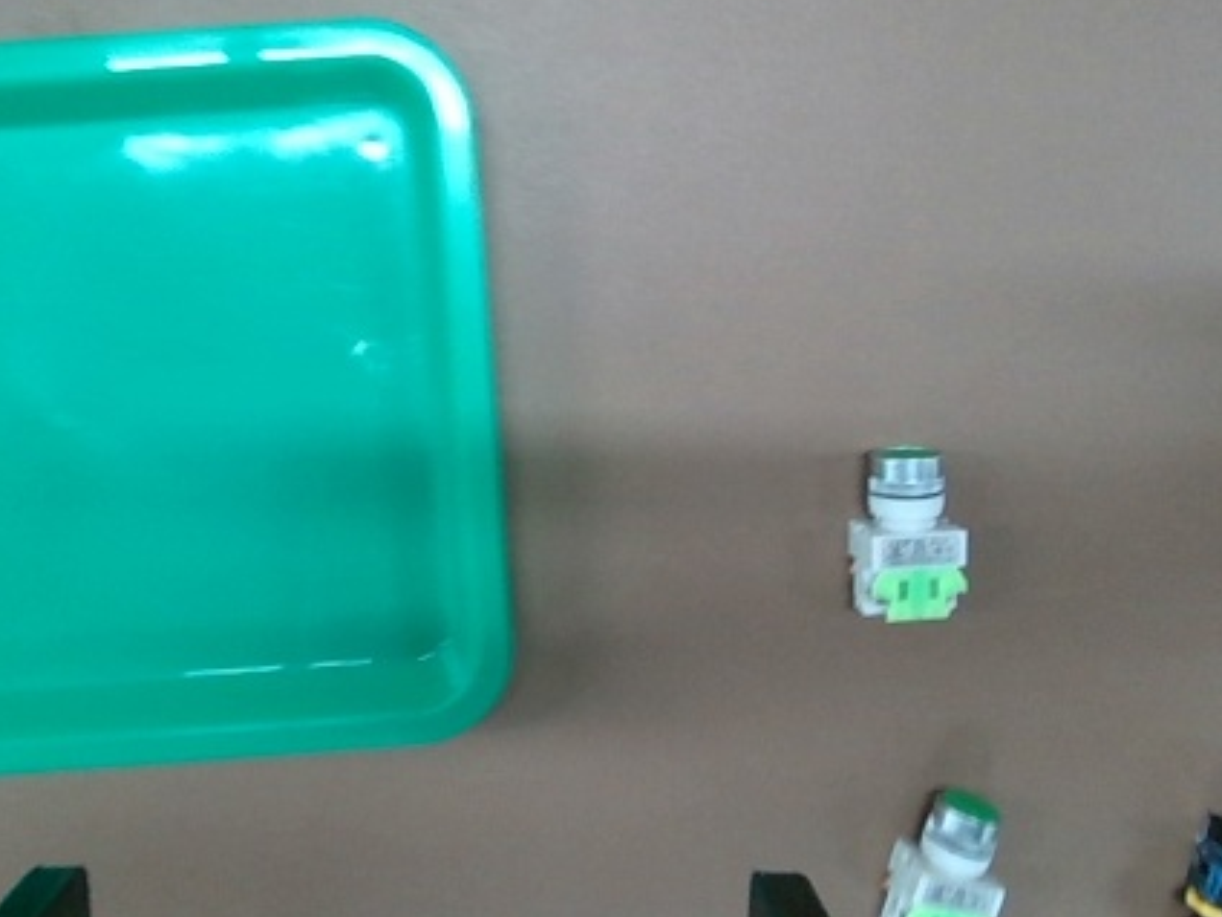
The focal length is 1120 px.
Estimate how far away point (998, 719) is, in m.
0.464
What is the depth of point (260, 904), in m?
0.471
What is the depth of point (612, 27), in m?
0.404
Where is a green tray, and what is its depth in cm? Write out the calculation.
Location: (33, 405)
Edge pixels: (4, 43), (55, 768)
Apparent size = sqrt((55 - 4)^2 + (768 - 43)^2) = 727 px
Real size ≈ 26.3 cm
Depth = focal length * real size / apparent size = 1120 * 26.3 / 727 = 40.5 cm
